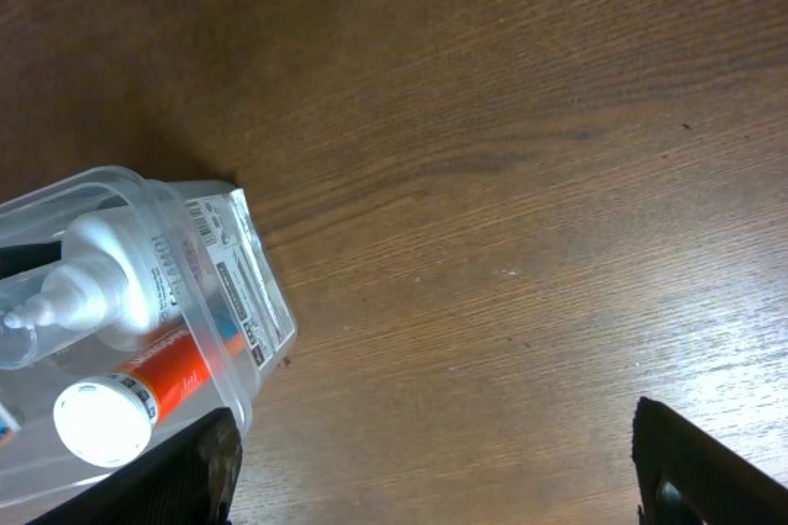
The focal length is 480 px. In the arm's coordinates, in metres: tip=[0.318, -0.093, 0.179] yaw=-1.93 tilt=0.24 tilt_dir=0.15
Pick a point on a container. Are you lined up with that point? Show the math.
Container: at (40, 474)
Spot straight below the gripper: (457, 250)
Error right in the image ≈ -0.317 m
Error up in the image ≈ -0.189 m
Image right, in the arm's axes = (cos(yaw), sin(yaw)) = (cos(-1.93), sin(-1.93)) = (-0.352, -0.936)
Image up, in the arm's axes = (-sin(yaw), cos(yaw)) = (0.936, -0.352)
Move = error right * image right + error up * image up = -0.317 * (-0.352, -0.936) + (-0.189) * (0.936, -0.352) = (-0.065, 0.363) m
Target = tip + move = (0.318, -0.093) + (-0.065, 0.363) = (0.253, 0.270) m
Length of the move = sqrt((-0.065)^2 + 0.363^2) = 0.369 m
Lined up (within 0.02 m)? 0.369 >= 0.02, so no
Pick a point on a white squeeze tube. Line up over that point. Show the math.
White squeeze tube: at (98, 292)
Spot straight below the gripper: (457, 250)
Error right in the image ≈ -0.134 m
Error up in the image ≈ 0.001 m
Image right, in the arm's axes = (cos(yaw), sin(yaw)) = (cos(-1.93), sin(-1.93)) = (-0.352, -0.936)
Image up, in the arm's axes = (-sin(yaw), cos(yaw)) = (0.936, -0.352)
Move = error right * image right + error up * image up = -0.134 * (-0.352, -0.936) + 0.001 * (0.936, -0.352) = (0.048, 0.125) m
Target = tip + move = (0.318, -0.093) + (0.048, 0.125) = (0.366, 0.032) m
Length of the move = sqrt(0.048^2 + 0.125^2) = 0.134 m
Lined up to begin with (within 0.02 m)? 0.134 >= 0.02, so no
